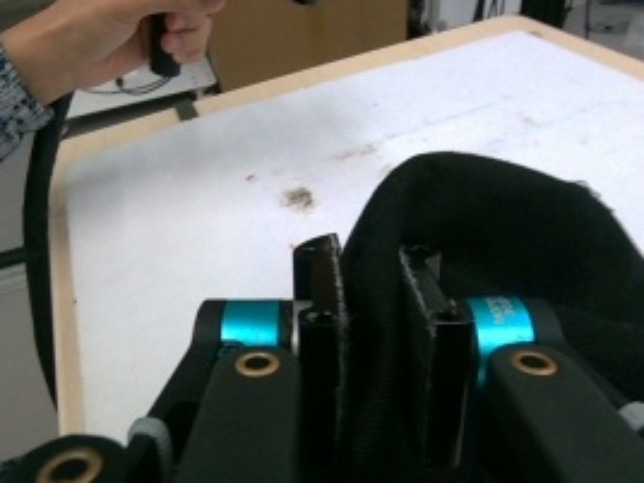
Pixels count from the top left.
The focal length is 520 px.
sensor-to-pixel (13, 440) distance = 1076 mm
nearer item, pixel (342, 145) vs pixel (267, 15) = Pixel (342, 145)
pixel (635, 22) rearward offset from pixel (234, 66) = 427 mm
